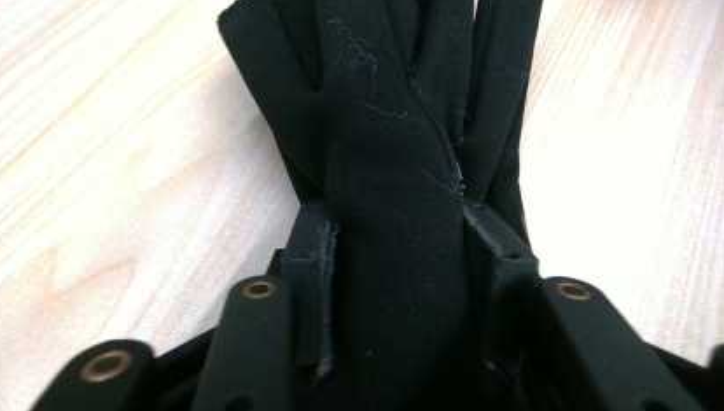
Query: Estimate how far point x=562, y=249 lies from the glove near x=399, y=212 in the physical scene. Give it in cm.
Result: Approximately 7.0 centimeters.
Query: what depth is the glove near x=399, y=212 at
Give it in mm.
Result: Approximately 84 millimeters.
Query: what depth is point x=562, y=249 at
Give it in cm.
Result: Approximately 12.3 centimeters.
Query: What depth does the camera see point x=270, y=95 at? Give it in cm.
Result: Approximately 9.5 centimeters.
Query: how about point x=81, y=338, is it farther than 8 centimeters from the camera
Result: Yes.
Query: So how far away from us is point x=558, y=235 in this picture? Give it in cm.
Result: Approximately 12.5 centimeters.
